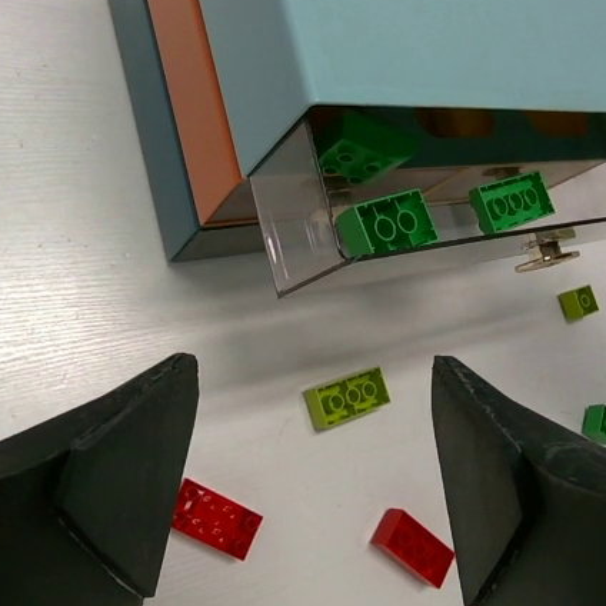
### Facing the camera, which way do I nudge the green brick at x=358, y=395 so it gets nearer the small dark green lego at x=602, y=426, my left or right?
Left.

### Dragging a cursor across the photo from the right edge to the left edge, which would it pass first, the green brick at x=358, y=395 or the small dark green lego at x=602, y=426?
The small dark green lego.

